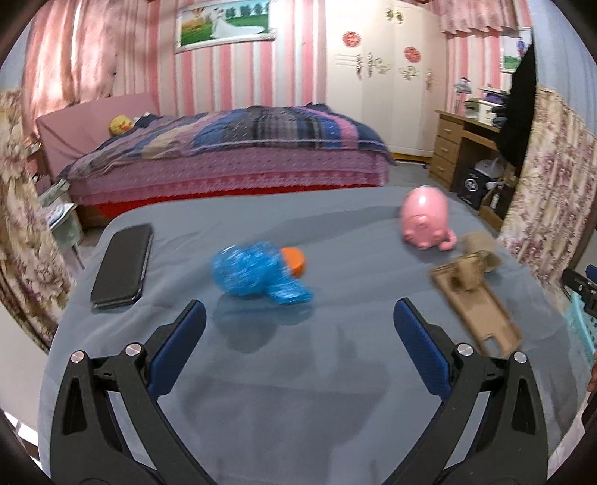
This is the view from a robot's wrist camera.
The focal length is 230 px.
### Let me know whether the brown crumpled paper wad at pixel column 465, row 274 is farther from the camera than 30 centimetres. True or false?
False

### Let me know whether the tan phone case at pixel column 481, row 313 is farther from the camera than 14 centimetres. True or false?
True

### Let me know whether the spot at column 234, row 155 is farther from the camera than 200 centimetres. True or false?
False

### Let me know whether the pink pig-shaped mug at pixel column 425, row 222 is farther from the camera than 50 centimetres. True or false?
False

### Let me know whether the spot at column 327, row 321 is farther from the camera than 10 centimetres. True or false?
True

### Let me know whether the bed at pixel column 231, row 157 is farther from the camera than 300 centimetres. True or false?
False

